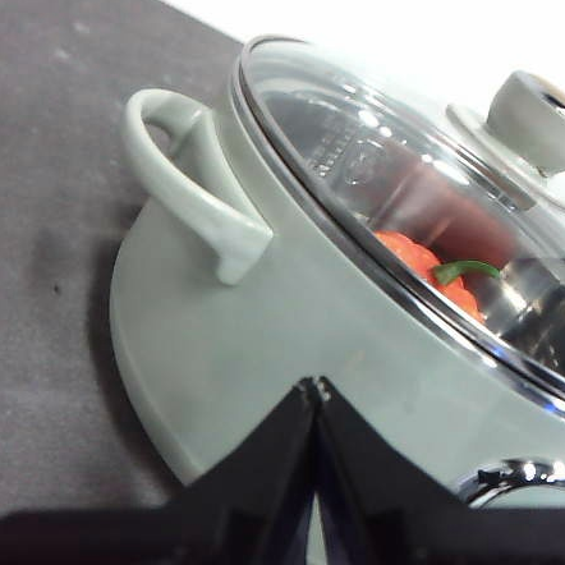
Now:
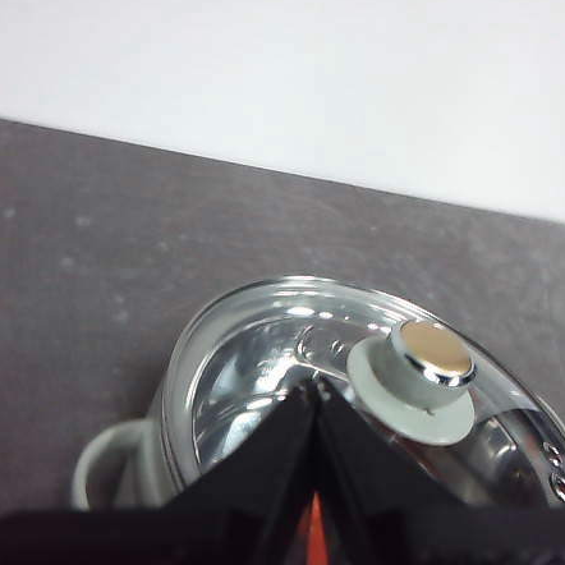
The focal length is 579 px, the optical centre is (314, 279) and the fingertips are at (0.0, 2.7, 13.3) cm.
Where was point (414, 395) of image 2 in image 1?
[538, 136]
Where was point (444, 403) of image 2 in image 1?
[564, 163]
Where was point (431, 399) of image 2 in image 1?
[556, 146]
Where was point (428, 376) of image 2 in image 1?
[563, 112]
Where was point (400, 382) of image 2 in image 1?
[522, 119]
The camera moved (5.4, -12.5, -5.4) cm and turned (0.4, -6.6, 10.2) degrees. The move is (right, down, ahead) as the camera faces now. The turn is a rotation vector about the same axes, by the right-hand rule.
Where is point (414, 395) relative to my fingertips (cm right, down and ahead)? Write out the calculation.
Match in image 1: (538, 136)
Lens distortion: small
With the camera's turn undone = (538, 136) rotated by (-0.4, 6.6, -10.2) degrees = (587, 88)
Disparity in y = 88 - 395 = -307 px
Pixels from centre = 88 - 279 = -191 px
Depth = (focal length · move down - pixels from centre · move ahead) / disparity = (579 · (-12.5) - (-191) · (-5.4)) / (-307) = (-7237.5 - 1031.4) / (-307) = -8268.9 / (-307) = 26.9 cm
Right of the camera = (x - centre x) · depth / focal length = (414 - 314) · 26.9 / 579 = 4.6 cm
Down from the camera = (y - centre y) · depth / focal length = (395 - 279) · 26.9 / 579 = 5.4 cm
From the fingertips = (right, down, depth) - fingertips = (4.6, 5.4, 26.9) - (0.0, 2.7, 13.3) = (4.6, 2.7, 13.6) cm
Between the fingers? no
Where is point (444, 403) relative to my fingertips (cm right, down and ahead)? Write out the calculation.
Match in image 1: (564, 163)
Lens distortion: small
With the camera's turn undone = (564, 163) rotated by (-0.4, 6.6, -10.2) degrees = (621, 110)
Disparity in y = 110 - 403 = -293 px
Pixels from centre = 110 - 279 = -169 px
Depth = (focal length · move down - pixels from centre · move ahead) / disparity = (579 · (-12.5) - (-169) · (-5.4)) / (-293) = (-7237.5 - 912.6) / (-293) = -8150.1 / (-293) = 27.8 cm
Right of the camera = (x - centre x) · depth / focal length = (444 - 314) · 27.8 / 579 = 6.2 cm
Down from the camera = (y - centre y) · depth / focal length = (403 - 279) · 27.8 / 579 = 6.0 cm
From the fingertips = (right, down, depth) - fingertips = (6.2, 6.0, 27.8) - (0.0, 2.7, 13.3) = (6.2, 3.3, 14.5) cm
Between the fingers? no
